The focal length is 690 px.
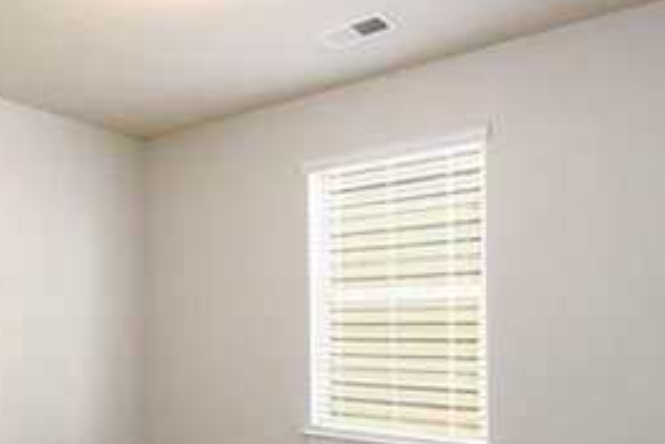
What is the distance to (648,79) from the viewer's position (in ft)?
11.0

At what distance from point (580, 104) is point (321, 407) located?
1919mm

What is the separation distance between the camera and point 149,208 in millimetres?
4701

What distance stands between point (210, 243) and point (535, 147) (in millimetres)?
1893

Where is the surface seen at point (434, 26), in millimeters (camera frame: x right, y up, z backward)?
(383, 817, -3392)

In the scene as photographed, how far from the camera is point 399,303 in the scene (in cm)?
384

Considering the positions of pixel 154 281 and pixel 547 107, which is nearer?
pixel 547 107

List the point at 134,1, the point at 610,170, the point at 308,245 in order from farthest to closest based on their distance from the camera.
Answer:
the point at 308,245 → the point at 610,170 → the point at 134,1

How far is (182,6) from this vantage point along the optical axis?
115 inches

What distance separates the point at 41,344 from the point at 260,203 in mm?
1563

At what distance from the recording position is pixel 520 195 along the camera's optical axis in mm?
3552

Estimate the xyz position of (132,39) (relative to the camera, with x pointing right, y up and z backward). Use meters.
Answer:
(-0.92, 0.82, -3.16)

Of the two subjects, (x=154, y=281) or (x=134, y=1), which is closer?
(x=134, y=1)

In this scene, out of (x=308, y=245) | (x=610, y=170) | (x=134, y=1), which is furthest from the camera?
(x=308, y=245)

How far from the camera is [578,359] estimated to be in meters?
3.34

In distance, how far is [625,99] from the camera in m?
3.39

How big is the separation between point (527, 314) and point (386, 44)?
4.57 feet

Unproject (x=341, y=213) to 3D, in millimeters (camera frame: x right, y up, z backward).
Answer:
(14, 34, -4072)

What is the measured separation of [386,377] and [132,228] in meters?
1.97

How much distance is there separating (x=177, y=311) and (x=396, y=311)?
148cm

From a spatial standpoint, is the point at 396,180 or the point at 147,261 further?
the point at 147,261

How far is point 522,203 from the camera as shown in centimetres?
354

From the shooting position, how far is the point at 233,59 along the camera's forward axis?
11.5ft
